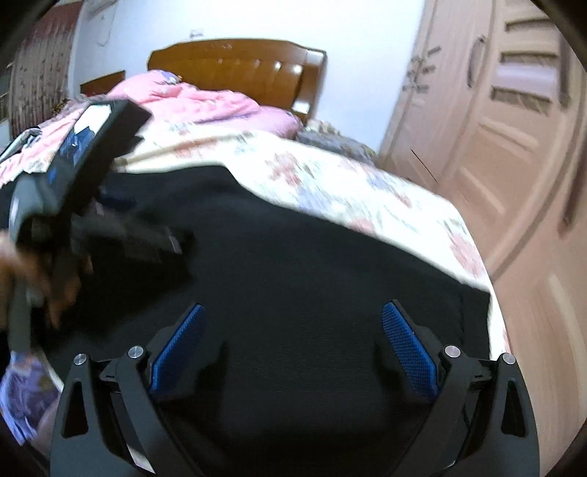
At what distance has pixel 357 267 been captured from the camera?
210 millimetres

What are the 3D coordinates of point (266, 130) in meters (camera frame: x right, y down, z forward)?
(-0.149, -0.578, 1.054)

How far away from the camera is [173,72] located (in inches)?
55.20

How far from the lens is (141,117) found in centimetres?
11.2

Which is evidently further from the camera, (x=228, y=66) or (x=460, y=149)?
(x=228, y=66)

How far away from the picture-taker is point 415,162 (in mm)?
794

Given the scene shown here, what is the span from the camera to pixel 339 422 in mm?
108

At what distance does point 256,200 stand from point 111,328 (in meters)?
0.203

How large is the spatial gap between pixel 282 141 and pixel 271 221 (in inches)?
13.53

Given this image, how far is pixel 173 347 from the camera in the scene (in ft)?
0.239

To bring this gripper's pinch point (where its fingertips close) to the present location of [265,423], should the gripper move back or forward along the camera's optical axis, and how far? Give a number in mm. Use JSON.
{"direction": "back", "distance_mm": 26}

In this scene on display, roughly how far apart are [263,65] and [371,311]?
1849 millimetres

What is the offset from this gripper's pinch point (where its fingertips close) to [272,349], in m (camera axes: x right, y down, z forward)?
(-0.017, 0.037, 0.015)

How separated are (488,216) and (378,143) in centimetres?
152.4

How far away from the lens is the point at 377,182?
0.427 metres

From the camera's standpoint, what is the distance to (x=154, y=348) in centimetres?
6.8

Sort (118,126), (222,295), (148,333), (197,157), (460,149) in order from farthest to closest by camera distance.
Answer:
(460,149) > (197,157) > (222,295) > (148,333) > (118,126)

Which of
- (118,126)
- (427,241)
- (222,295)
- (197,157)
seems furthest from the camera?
(197,157)

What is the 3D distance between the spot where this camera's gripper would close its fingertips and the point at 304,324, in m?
0.040

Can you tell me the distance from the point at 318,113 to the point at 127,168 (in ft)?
5.398

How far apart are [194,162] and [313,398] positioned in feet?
1.261

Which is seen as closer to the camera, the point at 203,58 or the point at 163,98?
the point at 163,98

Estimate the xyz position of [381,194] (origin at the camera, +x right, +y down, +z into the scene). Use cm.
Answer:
(15.9, -9.0, 39.1)

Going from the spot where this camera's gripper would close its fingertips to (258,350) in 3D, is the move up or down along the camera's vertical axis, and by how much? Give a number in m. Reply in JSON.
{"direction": "down", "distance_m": 0.037}

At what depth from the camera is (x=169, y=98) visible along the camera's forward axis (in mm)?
1052

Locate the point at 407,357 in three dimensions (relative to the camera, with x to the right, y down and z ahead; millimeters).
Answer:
(49, 50, 81)

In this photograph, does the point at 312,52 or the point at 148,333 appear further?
the point at 312,52
